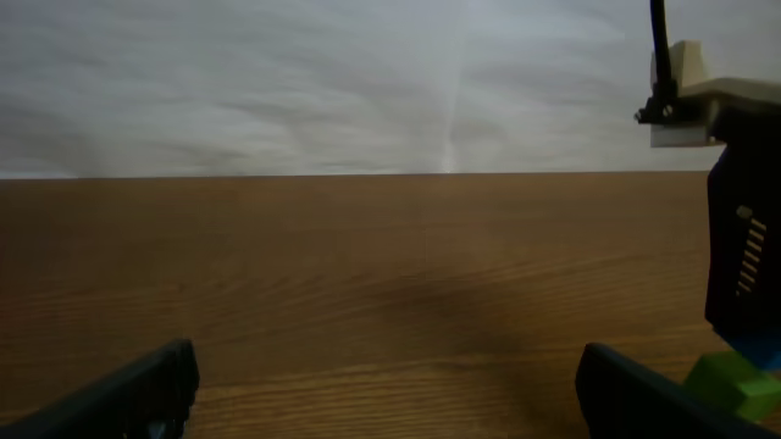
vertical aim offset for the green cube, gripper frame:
0.096 m down.
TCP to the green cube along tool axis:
0.090 m.
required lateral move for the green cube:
Right.
